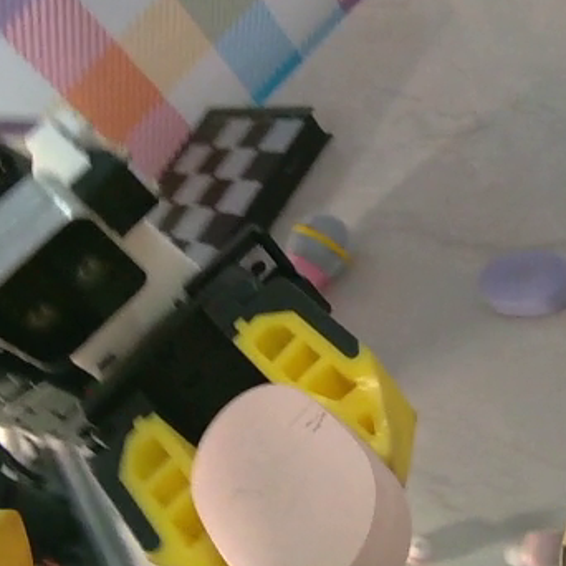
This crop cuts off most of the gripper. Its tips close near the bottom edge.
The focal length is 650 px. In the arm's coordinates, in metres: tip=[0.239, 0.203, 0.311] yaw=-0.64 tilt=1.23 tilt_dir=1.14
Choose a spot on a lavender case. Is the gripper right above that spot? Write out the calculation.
Lavender case: pixel (525, 285)
Going straight down, the gripper lands: below the picture
Gap right in the picture ≈ 0.018 m
Gap up in the picture ≈ 0.250 m
Picture right, in the arm's axes = (cos(yaw), sin(yaw)) = (cos(-0.64), sin(-0.64)) = (0.802, -0.597)
Picture up, in the arm's axes = (-sin(yaw), cos(yaw)) = (0.597, 0.802)
Move = gap right × picture right + gap up × picture up = 0.018 × (0.802, -0.597) + 0.250 × (0.597, 0.802) = (0.164, 0.190) m
Target = tip + move = (0.239, 0.203) + (0.164, 0.190) = (0.403, 0.393) m
Length of the move = √(0.164² + 0.190²) = 0.251 m
Lined up (within 0.02 m)? 0.251 ≥ 0.02, so no
